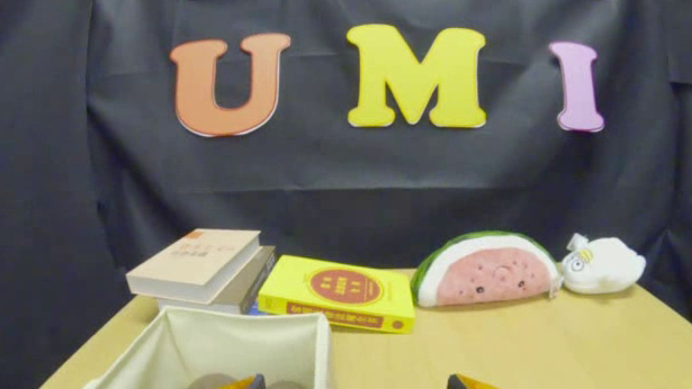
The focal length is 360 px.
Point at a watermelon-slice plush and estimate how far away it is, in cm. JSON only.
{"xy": [488, 267], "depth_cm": 64.5}
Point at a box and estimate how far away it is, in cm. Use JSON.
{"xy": [194, 343], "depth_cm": 34.1}
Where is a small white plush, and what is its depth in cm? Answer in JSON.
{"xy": [604, 267], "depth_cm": 63.8}
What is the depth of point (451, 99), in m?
0.88
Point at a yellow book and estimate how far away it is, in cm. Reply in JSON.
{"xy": [359, 295], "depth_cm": 62.1}
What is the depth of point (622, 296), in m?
0.67
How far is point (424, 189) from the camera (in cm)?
93.2
